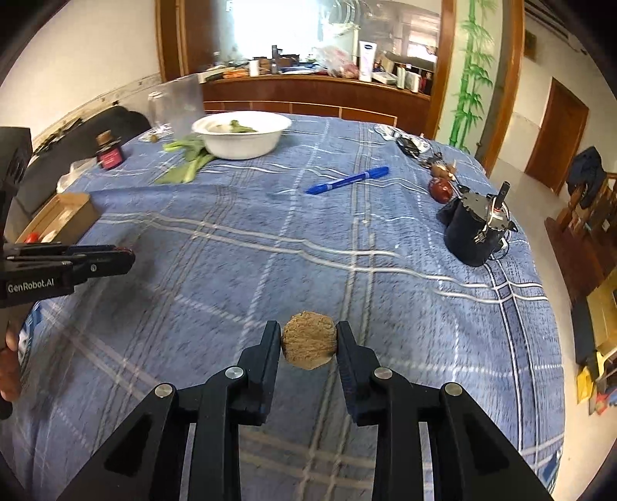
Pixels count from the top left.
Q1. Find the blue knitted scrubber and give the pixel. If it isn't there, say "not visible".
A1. not visible

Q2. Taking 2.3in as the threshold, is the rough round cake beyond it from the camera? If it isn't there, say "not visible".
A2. yes

